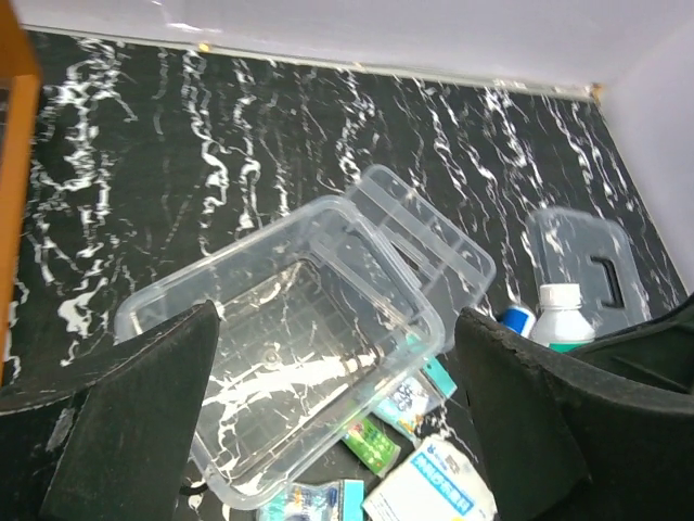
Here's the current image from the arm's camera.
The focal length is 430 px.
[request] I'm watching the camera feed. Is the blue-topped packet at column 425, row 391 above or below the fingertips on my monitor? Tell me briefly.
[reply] In the image, the blue-topped packet at column 425, row 391 is below the fingertips.
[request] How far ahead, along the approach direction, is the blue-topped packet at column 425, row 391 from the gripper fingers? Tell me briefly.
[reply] About 10.3 cm, forward only.
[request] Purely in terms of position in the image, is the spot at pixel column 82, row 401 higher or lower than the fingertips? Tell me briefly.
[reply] The spot at pixel column 82, row 401 is lower in the image.
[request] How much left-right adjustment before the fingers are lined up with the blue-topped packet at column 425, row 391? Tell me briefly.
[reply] That's 9.1 cm to the right.
